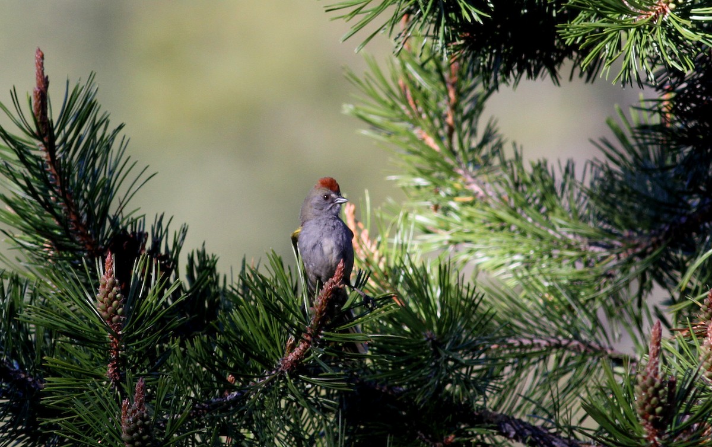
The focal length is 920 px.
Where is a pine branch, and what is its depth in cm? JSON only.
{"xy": [54, 162], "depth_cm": 75.4}
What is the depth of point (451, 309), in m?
0.807
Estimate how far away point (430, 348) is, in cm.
80.3
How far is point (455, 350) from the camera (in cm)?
80.1
